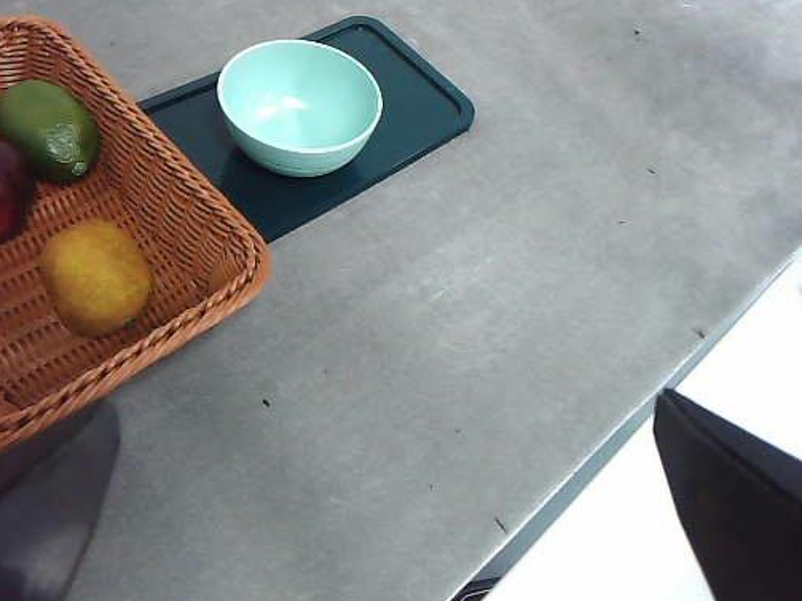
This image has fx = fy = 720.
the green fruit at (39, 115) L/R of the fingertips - left
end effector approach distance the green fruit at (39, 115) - 36.6 centimeters
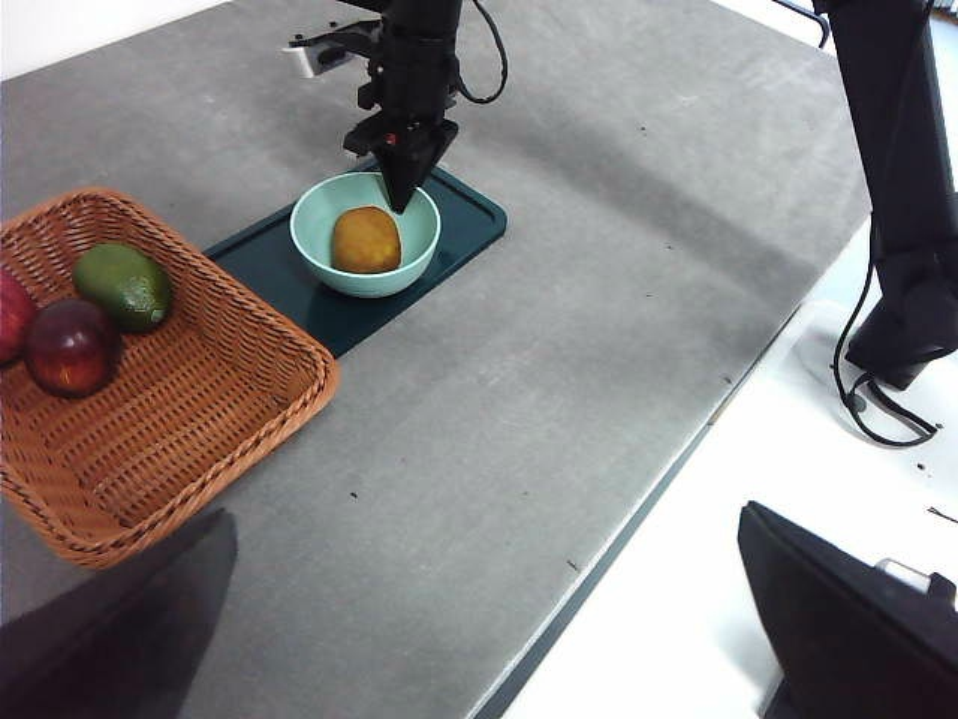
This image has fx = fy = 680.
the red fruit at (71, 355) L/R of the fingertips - left
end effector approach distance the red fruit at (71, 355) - 32.3 centimeters
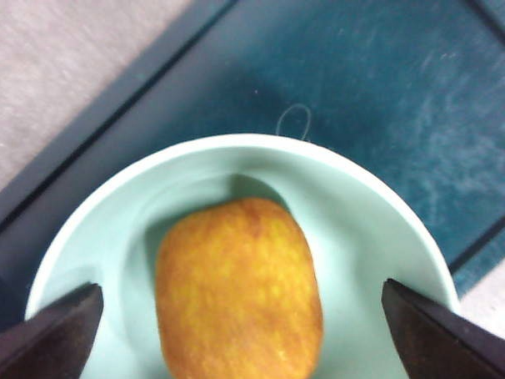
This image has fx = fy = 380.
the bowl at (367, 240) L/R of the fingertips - right
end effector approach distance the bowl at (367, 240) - 1.7 centimeters
